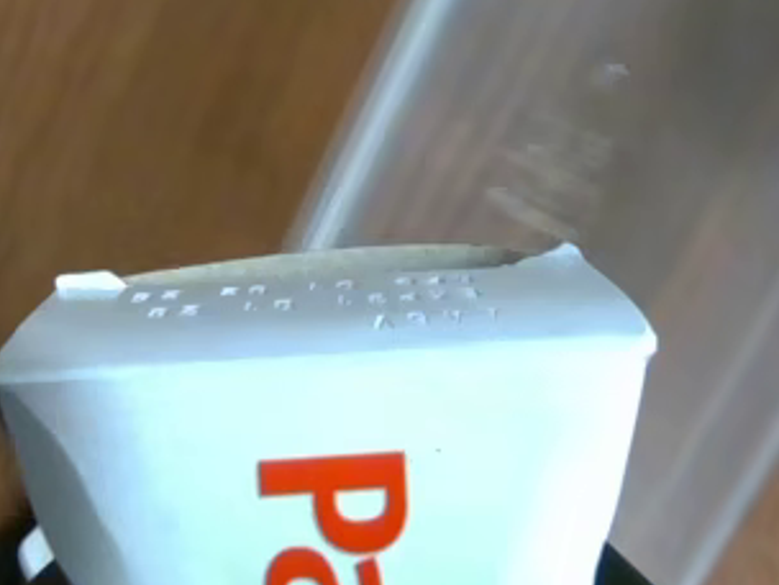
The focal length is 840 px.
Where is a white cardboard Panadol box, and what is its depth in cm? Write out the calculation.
Pixel: (324, 429)
Edge pixels: (24, 473), (621, 473)
Span in pixels = 621 − 24 = 597 px
Physical span ≈ 4.9 cm
Distance from the camera = focal length × physical span / span in pixels = 840 × 4.9 / 597 = 6.9 cm
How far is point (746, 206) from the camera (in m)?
0.298
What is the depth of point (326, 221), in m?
0.308
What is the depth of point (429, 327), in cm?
6.7
